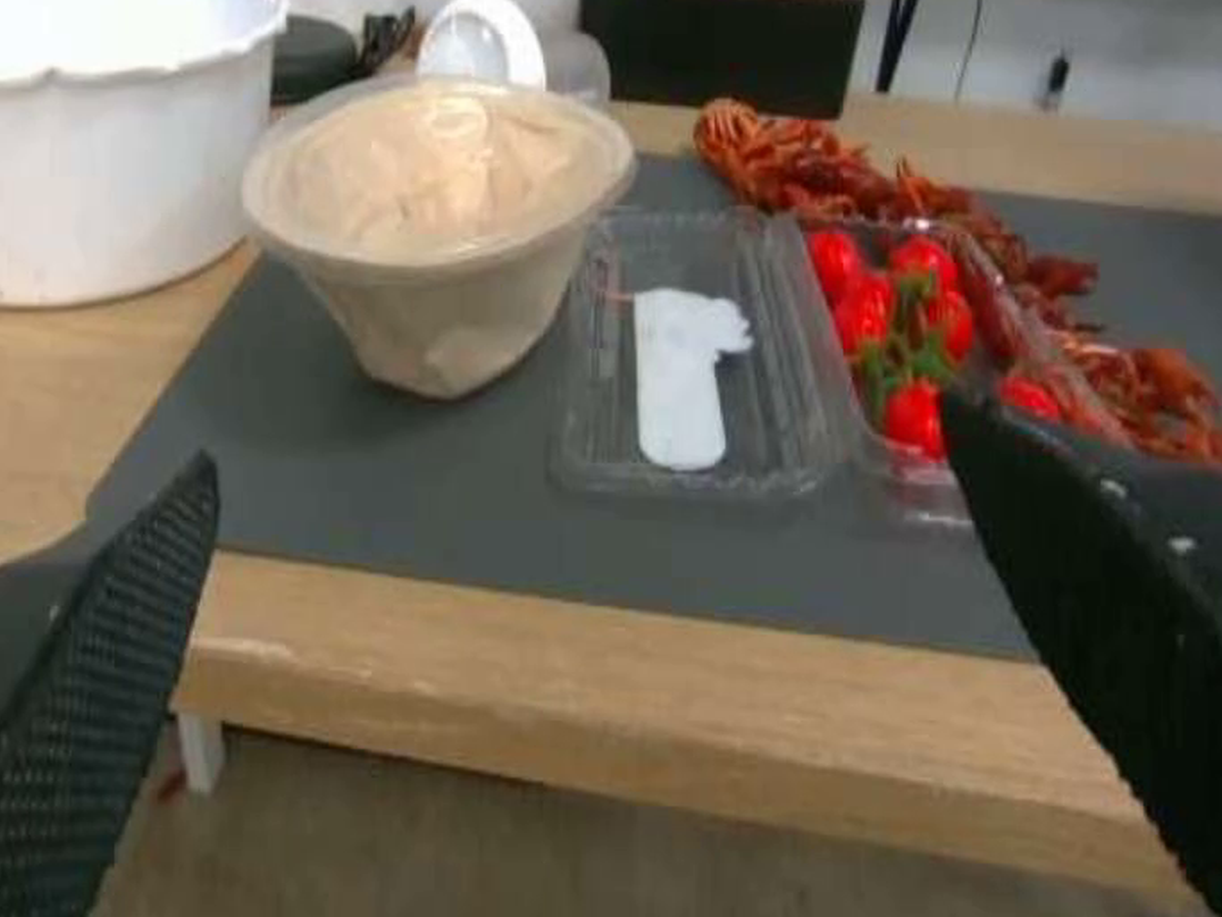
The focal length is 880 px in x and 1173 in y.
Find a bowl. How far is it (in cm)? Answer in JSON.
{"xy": [431, 204], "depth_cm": 43.6}
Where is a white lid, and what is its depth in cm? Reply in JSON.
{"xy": [479, 38], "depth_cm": 51.9}
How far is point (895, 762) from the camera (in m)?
0.239
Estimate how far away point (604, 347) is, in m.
0.400
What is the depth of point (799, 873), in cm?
115.6
